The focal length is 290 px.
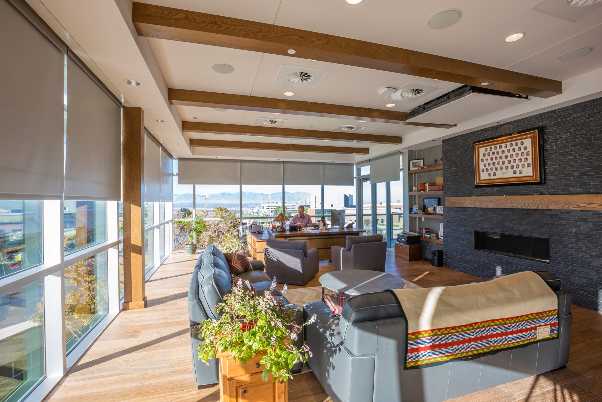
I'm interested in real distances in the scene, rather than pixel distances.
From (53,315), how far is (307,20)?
10.5ft

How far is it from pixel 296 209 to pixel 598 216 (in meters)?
6.69

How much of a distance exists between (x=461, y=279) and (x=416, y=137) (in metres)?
3.18

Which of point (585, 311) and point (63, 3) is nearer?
point (63, 3)

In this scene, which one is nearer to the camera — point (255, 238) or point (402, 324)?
point (402, 324)

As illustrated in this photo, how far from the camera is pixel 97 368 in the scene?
2.47 metres

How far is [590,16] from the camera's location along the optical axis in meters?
2.42

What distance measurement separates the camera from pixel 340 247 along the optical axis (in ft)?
18.4

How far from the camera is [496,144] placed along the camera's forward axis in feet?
16.4

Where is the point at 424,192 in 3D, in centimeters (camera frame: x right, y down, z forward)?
(288, -19, 668)

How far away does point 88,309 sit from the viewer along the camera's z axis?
3141 mm

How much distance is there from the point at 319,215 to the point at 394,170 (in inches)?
111

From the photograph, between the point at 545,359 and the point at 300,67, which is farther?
the point at 300,67

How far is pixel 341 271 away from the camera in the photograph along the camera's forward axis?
12.1ft

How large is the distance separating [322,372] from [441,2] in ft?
9.57

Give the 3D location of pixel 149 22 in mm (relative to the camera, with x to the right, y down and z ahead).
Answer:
(-1137, -1340, 2158)

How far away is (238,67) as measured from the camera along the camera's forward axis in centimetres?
324

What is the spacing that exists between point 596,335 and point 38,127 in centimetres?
538

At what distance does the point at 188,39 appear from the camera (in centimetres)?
238

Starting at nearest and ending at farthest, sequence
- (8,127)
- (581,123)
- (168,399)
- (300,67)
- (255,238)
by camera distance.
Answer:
(8,127)
(168,399)
(300,67)
(581,123)
(255,238)

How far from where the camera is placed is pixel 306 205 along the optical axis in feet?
30.0

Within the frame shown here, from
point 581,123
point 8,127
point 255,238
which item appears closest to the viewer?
point 8,127

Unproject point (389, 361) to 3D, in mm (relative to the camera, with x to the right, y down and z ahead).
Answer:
(545, 985, 1761)
